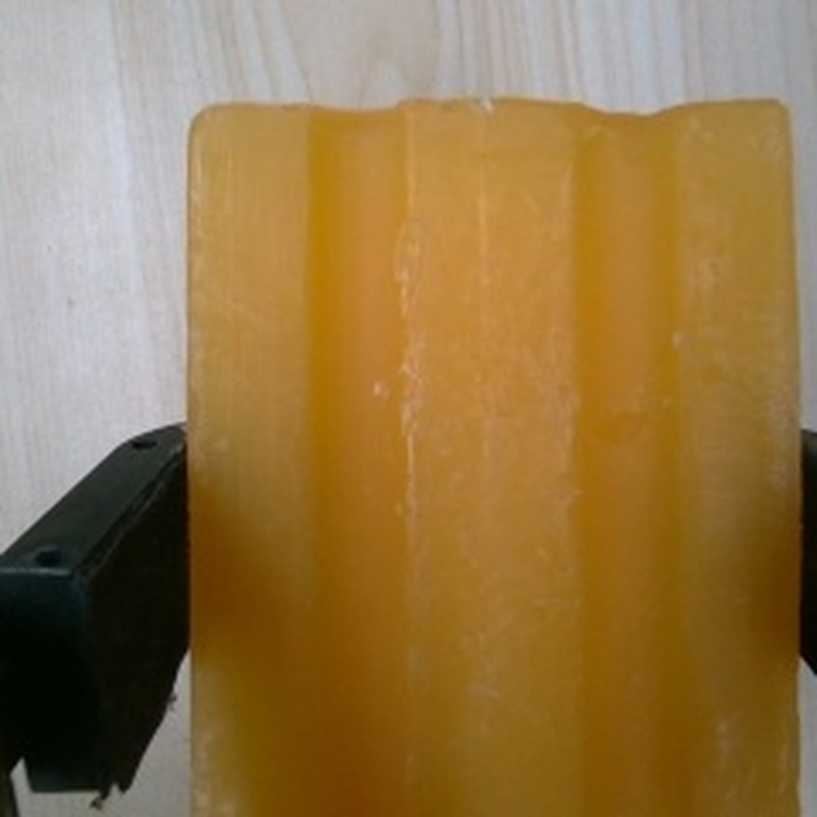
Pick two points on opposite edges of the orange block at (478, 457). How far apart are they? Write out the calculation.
Real size ≈ 6.5 cm
Edges: (188, 457), (798, 457)
Size in the image = 798 − 188 = 610 px
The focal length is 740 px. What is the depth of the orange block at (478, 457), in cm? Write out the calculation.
Depth = focal length × real size ÷ size in the image = 740 × 6.5 ÷ 610 = 7.9 cm
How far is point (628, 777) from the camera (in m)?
0.079
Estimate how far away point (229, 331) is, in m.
0.078
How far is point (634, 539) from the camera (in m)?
0.078
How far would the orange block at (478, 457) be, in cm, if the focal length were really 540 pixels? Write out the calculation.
Depth = focal length × real size ÷ size in the image = 540 × 6.5 ÷ 610 = 5.8 cm
